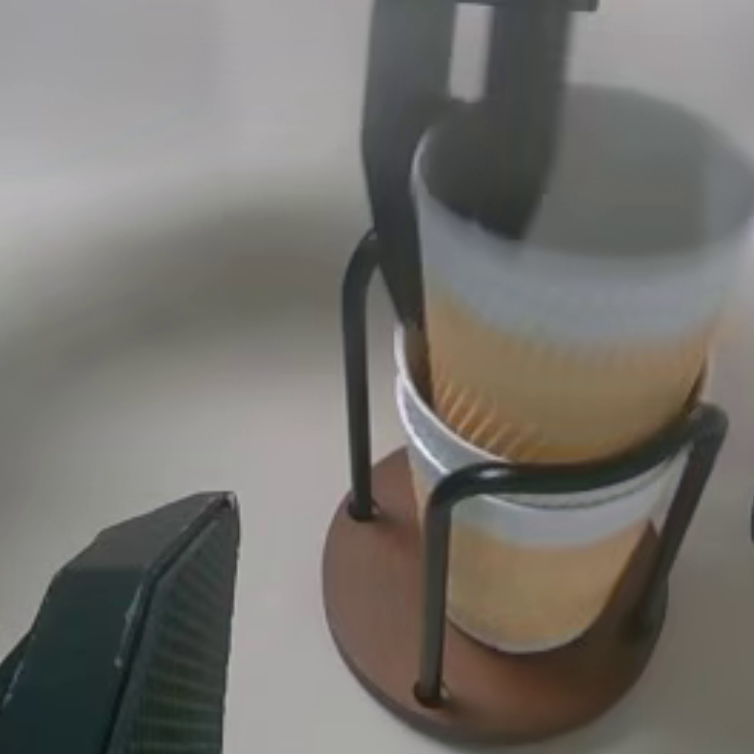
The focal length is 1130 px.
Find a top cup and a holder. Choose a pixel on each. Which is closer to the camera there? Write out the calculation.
Top cup: at (572, 335), depth ~ 21.6 cm
Holder: at (452, 686), depth ~ 33.3 cm
Compare the depths: 21.6 < 33.3
Closer: top cup
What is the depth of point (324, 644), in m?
0.347
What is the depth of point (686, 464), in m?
0.270
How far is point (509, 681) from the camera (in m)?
0.336
